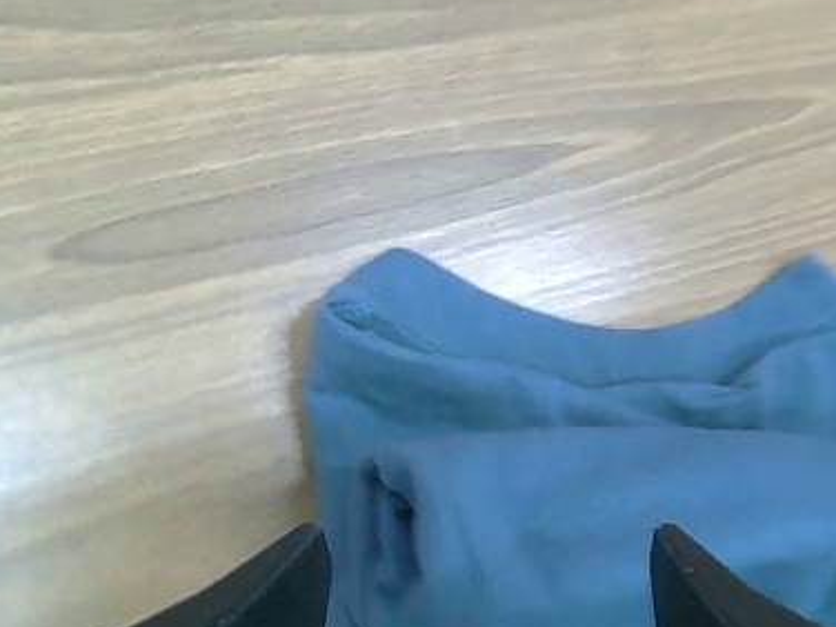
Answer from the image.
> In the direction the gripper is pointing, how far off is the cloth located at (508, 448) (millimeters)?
66
